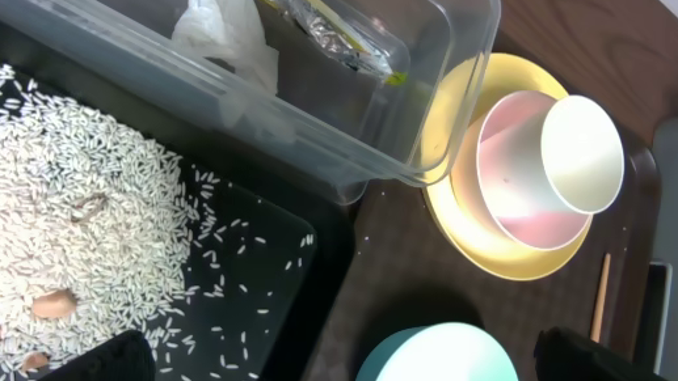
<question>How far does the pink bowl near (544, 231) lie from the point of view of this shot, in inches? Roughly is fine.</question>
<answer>12 in from the camera.</answer>
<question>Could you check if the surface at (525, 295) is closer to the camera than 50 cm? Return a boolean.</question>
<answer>True</answer>
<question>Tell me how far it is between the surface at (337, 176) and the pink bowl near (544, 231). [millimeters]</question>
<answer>Around 162 mm.</answer>
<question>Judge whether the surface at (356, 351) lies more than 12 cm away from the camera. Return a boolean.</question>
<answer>True</answer>
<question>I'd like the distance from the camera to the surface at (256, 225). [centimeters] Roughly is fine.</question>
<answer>Close to 28 cm.</answer>
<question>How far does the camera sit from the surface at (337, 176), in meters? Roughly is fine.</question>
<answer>Roughly 0.27 m from the viewpoint.</answer>
